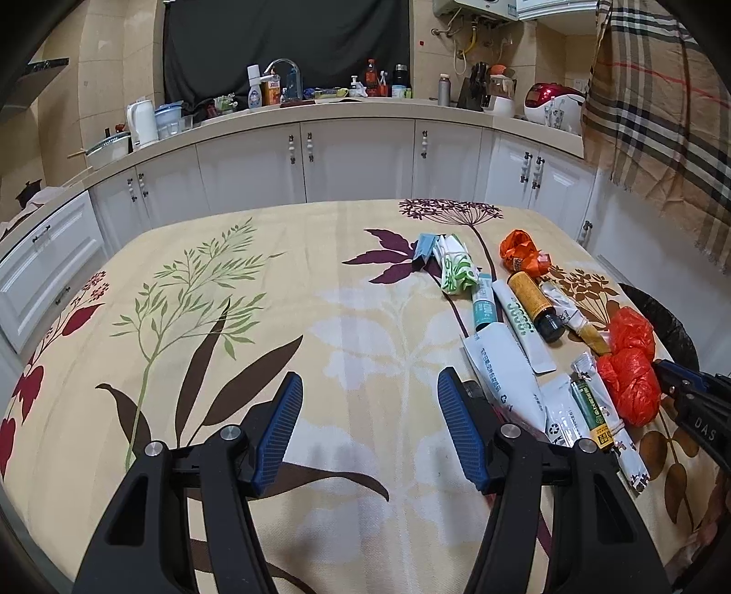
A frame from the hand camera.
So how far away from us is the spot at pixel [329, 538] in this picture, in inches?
4.0
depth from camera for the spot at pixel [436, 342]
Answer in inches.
8.0
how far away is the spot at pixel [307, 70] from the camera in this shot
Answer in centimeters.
112.5
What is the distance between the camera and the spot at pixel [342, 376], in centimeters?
18.0
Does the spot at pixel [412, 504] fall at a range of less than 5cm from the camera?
no
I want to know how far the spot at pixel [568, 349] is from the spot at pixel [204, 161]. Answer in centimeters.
124.9
